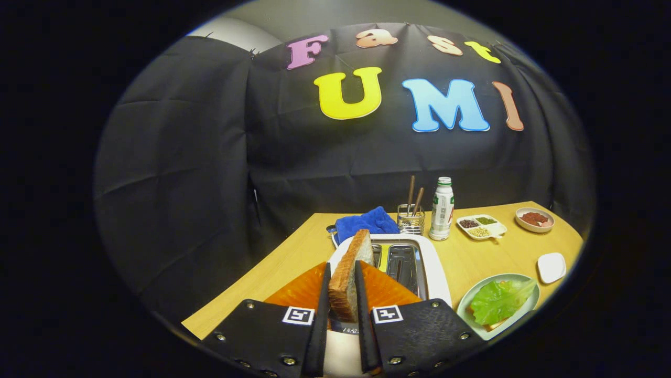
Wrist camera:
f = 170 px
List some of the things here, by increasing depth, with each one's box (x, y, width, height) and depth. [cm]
white bottle: [429, 177, 25, 63]; 41.4 cm
blue letter M: [402, 79, 88, 53]; 46.8 cm
blue towel: [335, 206, 64, 39]; 47.9 cm
yellow letter U: [313, 67, 69, 53]; 64.8 cm

